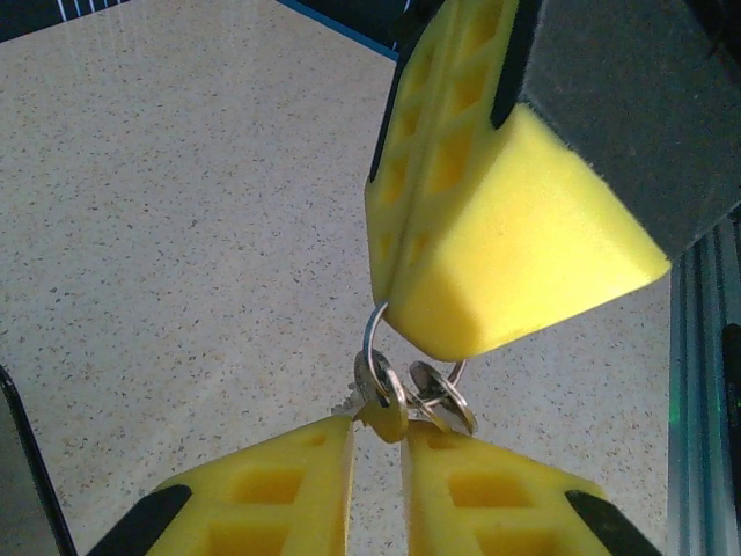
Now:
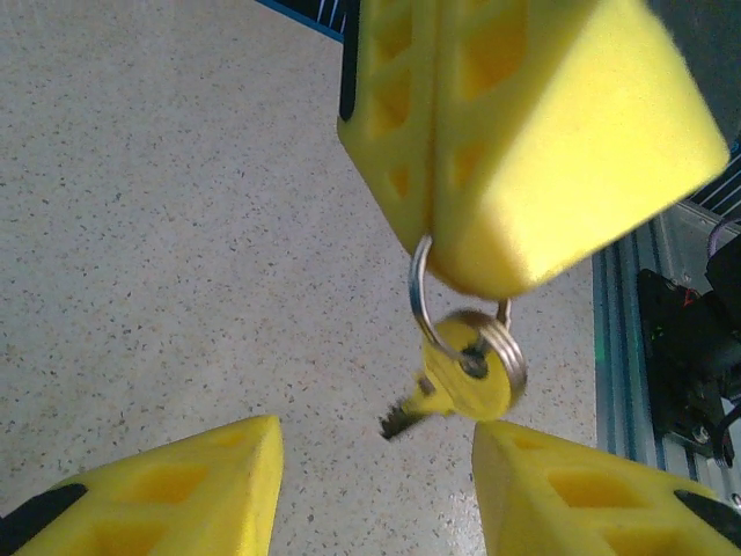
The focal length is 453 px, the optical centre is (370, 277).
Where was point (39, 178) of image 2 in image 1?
[126, 204]
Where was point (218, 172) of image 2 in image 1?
[287, 201]
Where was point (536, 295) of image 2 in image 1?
[605, 346]
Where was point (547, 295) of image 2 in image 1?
[617, 347]
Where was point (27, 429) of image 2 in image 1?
[97, 447]
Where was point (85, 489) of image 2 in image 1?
on the gripper
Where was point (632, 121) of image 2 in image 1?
moved
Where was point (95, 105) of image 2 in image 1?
[180, 134]
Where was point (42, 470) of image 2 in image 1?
[108, 489]
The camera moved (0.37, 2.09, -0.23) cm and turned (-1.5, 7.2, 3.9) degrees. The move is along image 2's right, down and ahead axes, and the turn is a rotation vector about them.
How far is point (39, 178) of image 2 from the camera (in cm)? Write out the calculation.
In image 1: (126, 204)
Lens distortion: small
Corrected for the turn = (126, 204) rotated by (1.5, -7.2, -3.9) degrees = (40, 206)
Parallax in y = 206 − 178 = 28 px
Pixels from centre = 206 − 277 = -71 px
Depth = (focal length × move down − pixels from centre × move ahead) / parallax = (453 × 2.09 − (-71) × (-0.23)) / 28 = (946.77 − 16.33) / 28 = 930.44 / 28 = 33.2 cm
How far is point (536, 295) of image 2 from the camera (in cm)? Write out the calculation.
In image 1: (605, 346)
Lens distortion: small
Corrected for the turn = (605, 346) rotated by (1.5, -7.2, -3.9) degrees = (540, 317)
Parallax in y = 317 − 295 = 22 px
Pixels from centre = 317 − 277 = 40 px
Depth = (focal length × move down − pixels from centre × move ahead) / parallax = (453 × 2.09 − 40 × (-0.23)) / 22 = (946.77 − (-9.2)) / 22 = 955.97 / 22 = 43.5 cm
